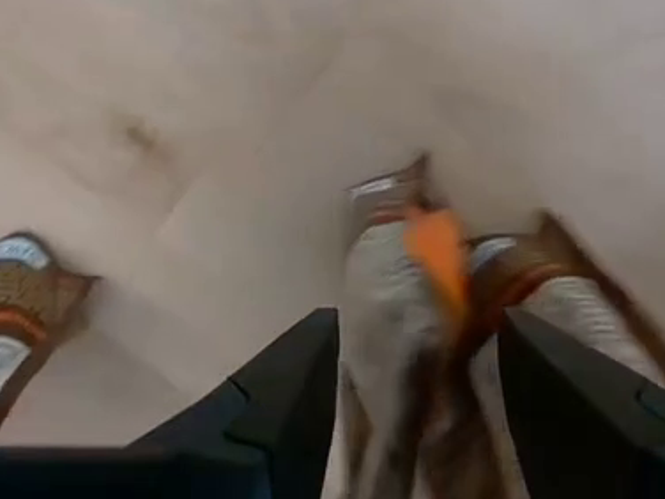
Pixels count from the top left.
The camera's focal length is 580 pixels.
(1) What is the depth value of the brown pouch at (404, 307)?
Solution: 12.0 cm
(2) What is the depth value of the spot at pixel (87, 121)?
Solution: 18.1 cm
(3) What is the depth value of the spot at pixel (227, 167)?
Solution: 18.2 cm
(4) What is the depth value of the spot at pixel (71, 317)?
Solution: 19.0 cm
(5) What is the depth value of the spot at pixel (89, 87)?
Solution: 17.7 cm
